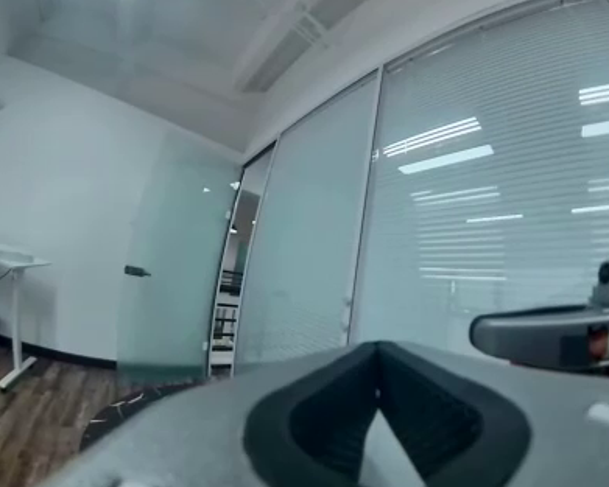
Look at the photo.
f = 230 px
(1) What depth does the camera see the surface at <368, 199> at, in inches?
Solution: About 35.4in.
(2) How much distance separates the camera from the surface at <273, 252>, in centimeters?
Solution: About 147.9cm.
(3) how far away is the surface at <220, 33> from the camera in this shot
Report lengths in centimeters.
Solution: About 204.2cm.
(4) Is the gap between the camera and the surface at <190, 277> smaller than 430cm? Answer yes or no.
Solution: Yes.
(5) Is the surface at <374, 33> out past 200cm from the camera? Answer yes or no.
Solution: No.
